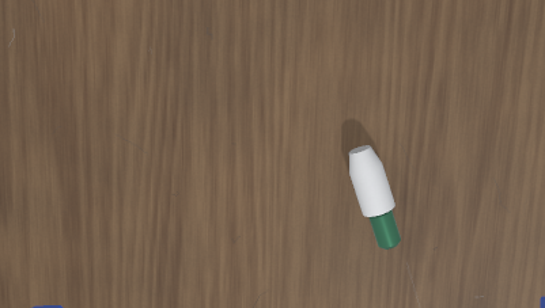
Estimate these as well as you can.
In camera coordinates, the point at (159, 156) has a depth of 21 centimeters.
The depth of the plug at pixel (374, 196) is 19 centimeters.
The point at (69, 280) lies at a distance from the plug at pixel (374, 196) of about 12 centimeters.
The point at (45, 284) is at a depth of 22 centimeters.
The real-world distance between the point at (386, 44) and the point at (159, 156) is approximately 9 centimeters.
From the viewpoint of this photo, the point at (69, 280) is 22 centimeters away.
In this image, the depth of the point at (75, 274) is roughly 22 centimeters.
